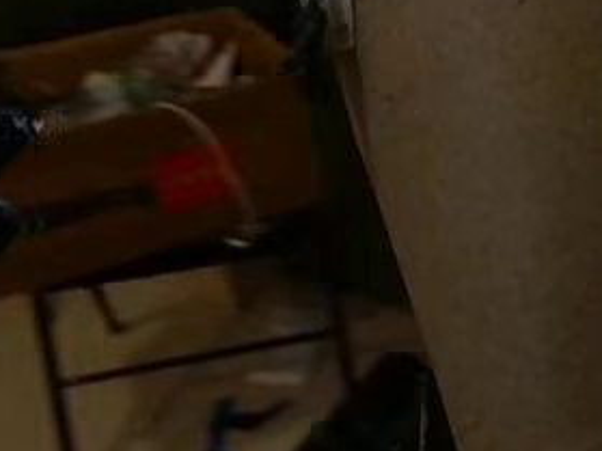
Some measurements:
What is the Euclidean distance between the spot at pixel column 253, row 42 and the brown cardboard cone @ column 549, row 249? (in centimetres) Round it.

About 107cm, straight-line.

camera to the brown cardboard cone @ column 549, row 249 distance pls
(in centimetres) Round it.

That's 6cm.

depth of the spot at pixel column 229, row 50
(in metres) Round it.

I'd say 1.10m.

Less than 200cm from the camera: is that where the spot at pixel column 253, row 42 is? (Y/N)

Y

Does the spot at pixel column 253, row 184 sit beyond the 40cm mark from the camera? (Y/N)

Y

